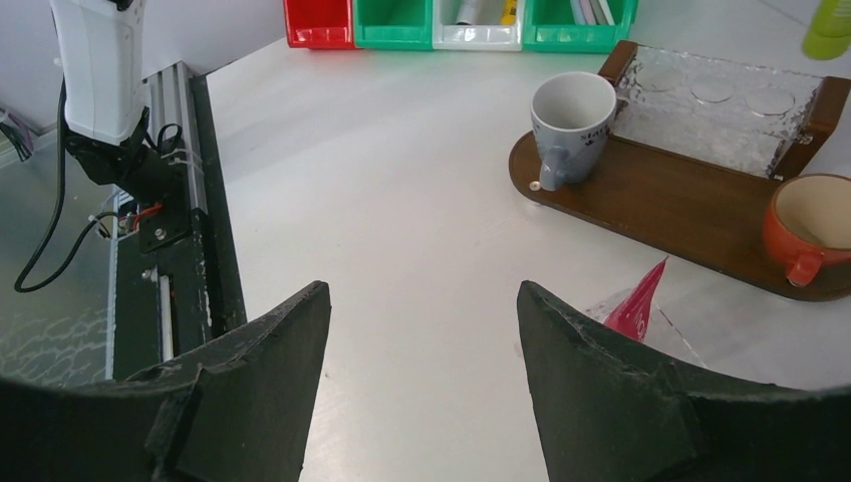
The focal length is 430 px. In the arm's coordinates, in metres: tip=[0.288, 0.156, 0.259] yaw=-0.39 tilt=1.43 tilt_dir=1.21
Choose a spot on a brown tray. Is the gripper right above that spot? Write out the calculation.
Brown tray: pixel (663, 198)
Going straight down, the gripper lands at: (504, 411)
Gap right in the picture ~ 0.164 m
Gap up in the picture ~ 0.172 m
Picture right, in the arm's axes = (cos(yaw), sin(yaw)) = (cos(-0.39), sin(-0.39)) = (0.925, -0.380)
Picture up, in the arm's axes = (-sin(yaw), cos(yaw)) = (0.380, 0.925)
Move = gap right * picture right + gap up * picture up = 0.164 * (0.925, -0.380) + 0.172 * (0.380, 0.925) = (0.217, 0.097) m
Goal = tip + move = (0.288, 0.156) + (0.217, 0.097) = (0.505, 0.253) m
Distance to move = sqrt(0.217**2 + 0.097**2) = 0.238 m
Lined up (within 0.02 m)? 0.238 >= 0.02, so no
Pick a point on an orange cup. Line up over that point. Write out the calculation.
Orange cup: pixel (808, 216)
Going straight down, the gripper lands at: (504, 411)
Gap right in the picture ~ 0.239 m
Gap up in the picture ~ 0.111 m
Picture right, in the arm's axes = (cos(yaw), sin(yaw)) = (cos(-0.39), sin(-0.39)) = (0.925, -0.380)
Picture up, in the arm's axes = (-sin(yaw), cos(yaw)) = (0.380, 0.925)
Move = gap right * picture right + gap up * picture up = 0.239 * (0.925, -0.380) + 0.111 * (0.380, 0.925) = (0.263, 0.012) m
Goal = tip + move = (0.288, 0.156) + (0.263, 0.012) = (0.551, 0.168) m
Distance to move = sqrt(0.263**2 + 0.012**2) = 0.263 m
Lined up to begin with (within 0.02 m)? 0.263 >= 0.02, so no
